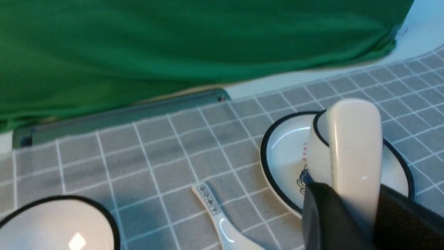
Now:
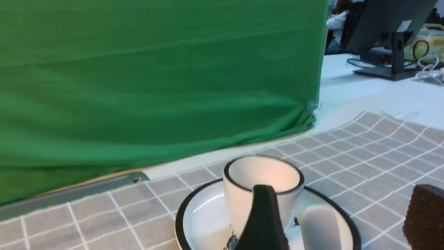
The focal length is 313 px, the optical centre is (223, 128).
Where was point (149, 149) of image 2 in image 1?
[232, 68]
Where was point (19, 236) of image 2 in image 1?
[136, 142]
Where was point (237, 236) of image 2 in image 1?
[309, 172]
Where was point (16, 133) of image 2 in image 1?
[126, 50]
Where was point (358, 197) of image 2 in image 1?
[419, 146]
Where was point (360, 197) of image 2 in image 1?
[421, 146]
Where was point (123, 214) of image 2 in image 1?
[213, 133]
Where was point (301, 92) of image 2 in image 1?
[390, 16]
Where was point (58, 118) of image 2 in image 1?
[160, 38]
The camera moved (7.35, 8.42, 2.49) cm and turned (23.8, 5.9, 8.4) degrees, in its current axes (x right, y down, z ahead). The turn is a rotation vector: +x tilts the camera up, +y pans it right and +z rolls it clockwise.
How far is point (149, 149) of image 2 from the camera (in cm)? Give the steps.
In image 1: (232, 68)
Lens distortion: small
Corrected for the turn = (232, 68) rotated by (-23.8, -5.9, -8.4) degrees = (200, 201)
Disparity in y = 201 - 149 = 52 px
Pixels from centre = 201 - 128 = 73 px
Depth = (focal length * move down - pixels from centre * move ahead) / disparity = (313 * 8.42 - 73 * 2.49) / 52 = (2635.46 - 181.77) / 52 = 2453.69 / 52 = 47.2 cm
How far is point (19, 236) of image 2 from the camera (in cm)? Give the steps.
In image 1: (136, 142)
Lens distortion: small
Corrected for the turn = (136, 142) rotated by (-23.8, -5.9, -8.4) degrees = (100, 304)
Disparity in x = 100 - 19 = 81 px
Pixels from centre = 100 - 223 = -123 px
Depth = (focal length * move right - pixels from centre * move ahead) / disparity = (313 * 7.35 - (-123) * 2.49) / 81 = (2300.55 - (-306.27)) / 81 = 2606.82 / 81 = 32.2 cm
